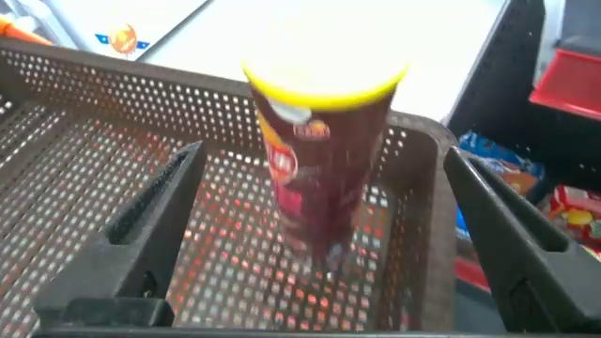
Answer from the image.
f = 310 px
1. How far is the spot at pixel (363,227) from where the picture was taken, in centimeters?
29.3 cm
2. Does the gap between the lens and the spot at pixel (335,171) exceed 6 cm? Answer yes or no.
yes
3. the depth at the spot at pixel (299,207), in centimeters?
16.6 cm
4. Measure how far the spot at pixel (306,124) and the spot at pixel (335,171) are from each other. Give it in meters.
0.033 m
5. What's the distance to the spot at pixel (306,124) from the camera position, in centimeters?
11.1 cm
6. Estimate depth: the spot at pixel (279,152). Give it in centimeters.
13.5 cm
